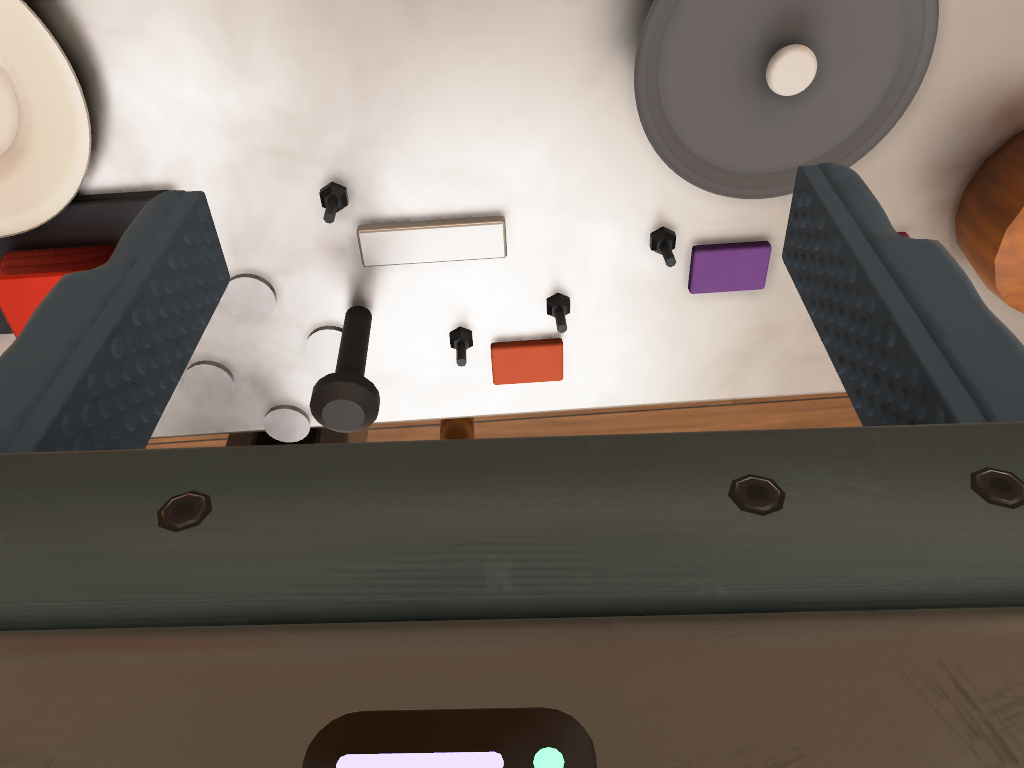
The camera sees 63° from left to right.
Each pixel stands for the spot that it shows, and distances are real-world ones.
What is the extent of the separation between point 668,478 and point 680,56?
346 mm

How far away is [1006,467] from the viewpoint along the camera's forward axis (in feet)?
0.24

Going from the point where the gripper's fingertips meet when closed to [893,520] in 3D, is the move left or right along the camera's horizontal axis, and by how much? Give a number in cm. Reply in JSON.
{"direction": "right", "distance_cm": 3.4}

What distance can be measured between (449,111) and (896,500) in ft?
1.27

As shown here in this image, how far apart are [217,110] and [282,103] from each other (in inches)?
1.29

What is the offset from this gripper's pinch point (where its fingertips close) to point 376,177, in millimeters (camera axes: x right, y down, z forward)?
(-70, -79, 281)

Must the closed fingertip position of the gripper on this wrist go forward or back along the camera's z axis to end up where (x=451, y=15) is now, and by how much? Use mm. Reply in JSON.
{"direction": "forward", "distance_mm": 231}

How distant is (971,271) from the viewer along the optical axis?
50.0 cm

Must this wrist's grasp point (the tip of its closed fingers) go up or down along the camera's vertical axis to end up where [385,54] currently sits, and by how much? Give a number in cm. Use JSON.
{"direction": "up", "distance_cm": 12.8}

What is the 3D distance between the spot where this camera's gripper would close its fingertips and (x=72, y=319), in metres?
0.08

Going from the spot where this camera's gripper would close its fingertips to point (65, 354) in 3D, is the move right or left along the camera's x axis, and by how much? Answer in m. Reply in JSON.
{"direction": "left", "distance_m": 0.060}

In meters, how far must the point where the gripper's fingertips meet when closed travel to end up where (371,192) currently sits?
0.30

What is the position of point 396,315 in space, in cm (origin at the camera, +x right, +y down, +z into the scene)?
(-6.9, -4.1, 49.9)

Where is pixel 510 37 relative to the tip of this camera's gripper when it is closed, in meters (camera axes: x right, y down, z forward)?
(0.002, -0.136, 0.239)

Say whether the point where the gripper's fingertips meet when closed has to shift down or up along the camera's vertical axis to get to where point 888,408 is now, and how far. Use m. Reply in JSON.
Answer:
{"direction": "down", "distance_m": 0.034}

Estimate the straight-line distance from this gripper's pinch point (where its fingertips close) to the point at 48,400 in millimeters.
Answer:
85

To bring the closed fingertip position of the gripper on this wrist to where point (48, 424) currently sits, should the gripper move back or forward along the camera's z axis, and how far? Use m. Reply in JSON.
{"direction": "back", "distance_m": 0.056}

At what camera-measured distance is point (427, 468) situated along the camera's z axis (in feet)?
0.25

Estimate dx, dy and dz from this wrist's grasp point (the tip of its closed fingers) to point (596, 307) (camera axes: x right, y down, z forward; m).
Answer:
(0.053, -0.015, 0.342)

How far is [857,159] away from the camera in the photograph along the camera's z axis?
0.41m
